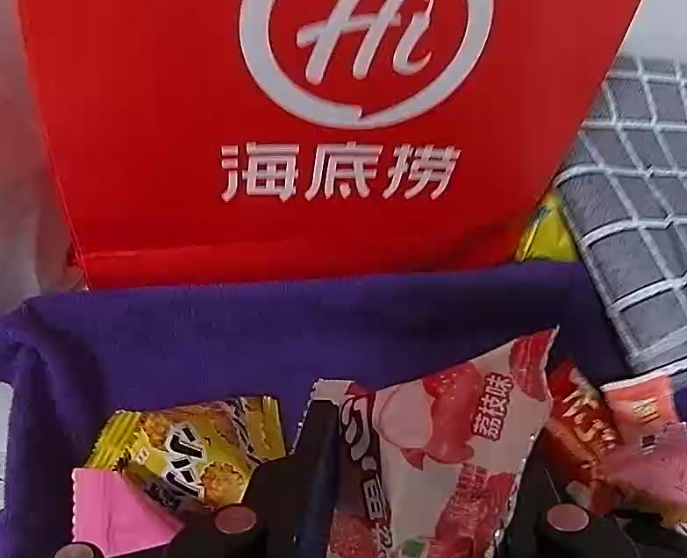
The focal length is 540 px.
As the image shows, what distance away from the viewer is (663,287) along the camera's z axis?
24.5 centimetres

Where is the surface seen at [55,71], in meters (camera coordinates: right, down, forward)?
(-0.094, -0.065, 0.147)

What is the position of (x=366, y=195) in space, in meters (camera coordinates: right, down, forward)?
(0.009, -0.035, 0.223)

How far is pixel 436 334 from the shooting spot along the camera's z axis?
0.863 ft

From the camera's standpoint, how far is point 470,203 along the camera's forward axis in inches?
9.45

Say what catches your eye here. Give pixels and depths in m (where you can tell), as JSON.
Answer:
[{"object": "tall red paper bag", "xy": [338, 22], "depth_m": 0.157}, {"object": "purple cloth", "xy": [250, 338], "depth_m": 0.240}, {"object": "red-and-white lychee snack packet", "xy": [434, 513]}]

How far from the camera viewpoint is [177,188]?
200 mm

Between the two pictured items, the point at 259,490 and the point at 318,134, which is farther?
the point at 318,134

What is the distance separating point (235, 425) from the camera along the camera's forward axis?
7.67 inches

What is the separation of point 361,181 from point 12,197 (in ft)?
0.506

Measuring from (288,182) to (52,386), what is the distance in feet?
0.422

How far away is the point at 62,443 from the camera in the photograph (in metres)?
0.191

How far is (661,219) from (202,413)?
0.269 metres

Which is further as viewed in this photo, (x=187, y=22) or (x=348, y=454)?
(x=187, y=22)

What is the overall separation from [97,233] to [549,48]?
7.64 inches

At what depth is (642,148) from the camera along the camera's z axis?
312 millimetres

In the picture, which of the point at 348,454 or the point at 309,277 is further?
the point at 309,277

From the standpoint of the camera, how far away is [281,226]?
228 mm
